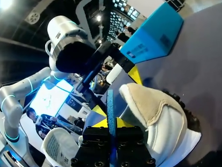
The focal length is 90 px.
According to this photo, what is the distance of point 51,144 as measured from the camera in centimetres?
7.0

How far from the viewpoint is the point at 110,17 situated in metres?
5.856

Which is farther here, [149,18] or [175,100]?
[149,18]

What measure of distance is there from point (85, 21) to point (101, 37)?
1.983 metres

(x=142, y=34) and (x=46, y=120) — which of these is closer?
(x=142, y=34)

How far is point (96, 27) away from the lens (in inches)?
244.45

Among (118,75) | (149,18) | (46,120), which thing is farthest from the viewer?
(46,120)

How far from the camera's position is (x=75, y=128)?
7.260 feet

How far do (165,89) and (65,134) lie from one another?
0.229m

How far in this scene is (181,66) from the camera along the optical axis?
17.6 cm

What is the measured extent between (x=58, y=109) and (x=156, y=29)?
6.476ft

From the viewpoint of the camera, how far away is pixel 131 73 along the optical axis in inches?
5.96

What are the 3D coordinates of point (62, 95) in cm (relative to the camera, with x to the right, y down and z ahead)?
(-99.5, 23.9, 166.3)

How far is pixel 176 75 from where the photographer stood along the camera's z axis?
182mm

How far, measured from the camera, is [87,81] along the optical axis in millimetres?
199

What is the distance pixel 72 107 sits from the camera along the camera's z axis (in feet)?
13.917

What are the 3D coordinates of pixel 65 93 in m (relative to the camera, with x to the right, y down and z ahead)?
(-0.942, 0.195, 1.687)

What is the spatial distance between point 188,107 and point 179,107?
0.251 feet

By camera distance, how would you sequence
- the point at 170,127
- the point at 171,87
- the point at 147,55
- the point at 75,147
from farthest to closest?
the point at 147,55, the point at 171,87, the point at 75,147, the point at 170,127

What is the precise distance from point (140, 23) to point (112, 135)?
23.687 ft

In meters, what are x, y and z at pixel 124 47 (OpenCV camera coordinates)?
(0.078, -0.205, 0.477)

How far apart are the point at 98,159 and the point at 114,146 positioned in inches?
1.18

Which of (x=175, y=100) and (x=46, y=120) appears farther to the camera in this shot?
(x=46, y=120)
